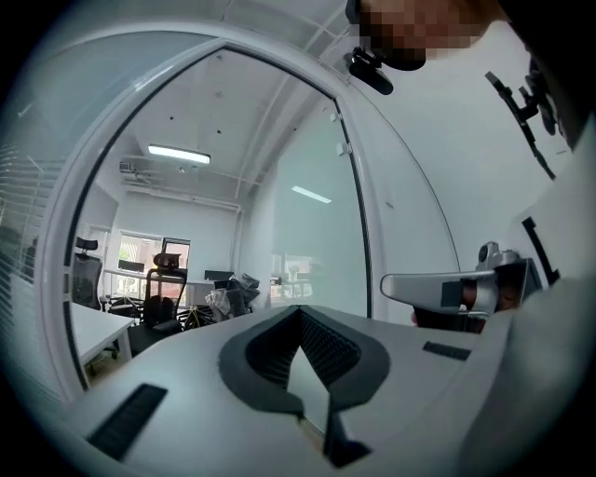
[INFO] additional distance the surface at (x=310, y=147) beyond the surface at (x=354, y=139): 32.9 cm
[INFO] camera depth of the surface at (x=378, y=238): 57.0 cm
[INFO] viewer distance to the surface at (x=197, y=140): 240.7 cm
